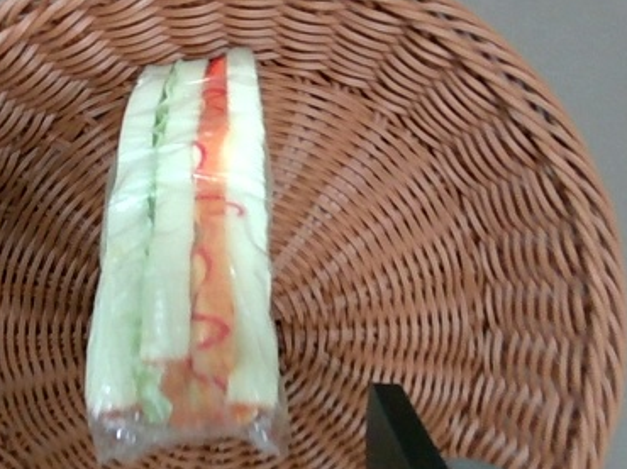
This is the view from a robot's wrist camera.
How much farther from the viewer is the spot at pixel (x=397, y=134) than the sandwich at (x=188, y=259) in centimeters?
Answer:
roughly 9.7 cm
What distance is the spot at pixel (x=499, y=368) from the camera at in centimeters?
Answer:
roughly 29.2 cm
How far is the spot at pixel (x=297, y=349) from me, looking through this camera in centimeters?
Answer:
roughly 28.5 cm
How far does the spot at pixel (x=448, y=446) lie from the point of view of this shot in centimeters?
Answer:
roughly 30.0 cm
